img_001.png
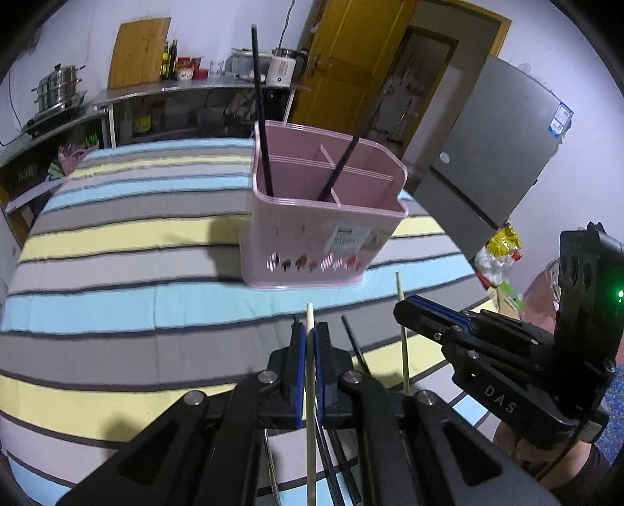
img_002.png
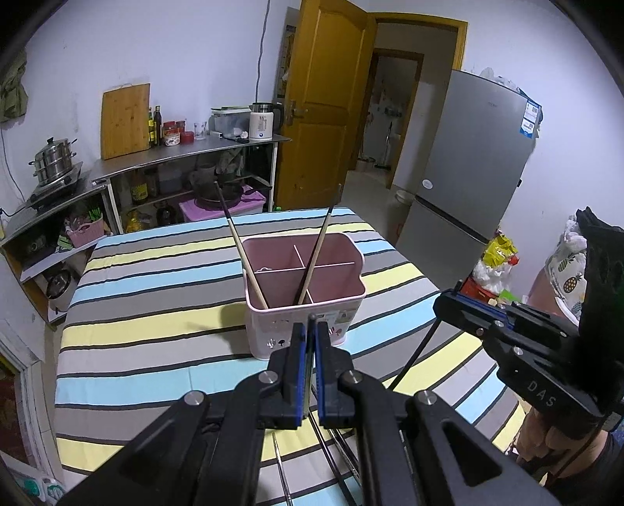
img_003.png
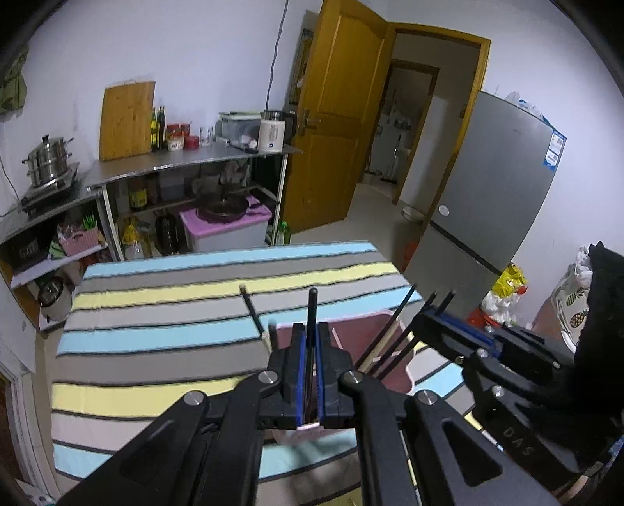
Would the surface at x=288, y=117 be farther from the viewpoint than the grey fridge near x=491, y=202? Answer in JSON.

{"estimate": true}

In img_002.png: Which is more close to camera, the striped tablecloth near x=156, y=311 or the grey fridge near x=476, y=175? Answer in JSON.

{"estimate": "striped tablecloth"}

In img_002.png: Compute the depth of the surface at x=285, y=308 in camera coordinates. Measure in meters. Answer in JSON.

{"estimate_m": 0.253}

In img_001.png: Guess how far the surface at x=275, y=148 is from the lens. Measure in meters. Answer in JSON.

{"estimate_m": 0.217}

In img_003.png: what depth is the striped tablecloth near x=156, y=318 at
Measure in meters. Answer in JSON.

{"estimate_m": 0.331}

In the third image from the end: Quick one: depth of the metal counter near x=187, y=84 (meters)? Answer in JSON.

{"estimate_m": 0.797}

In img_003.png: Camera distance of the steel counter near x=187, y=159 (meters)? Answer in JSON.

{"estimate_m": 0.941}

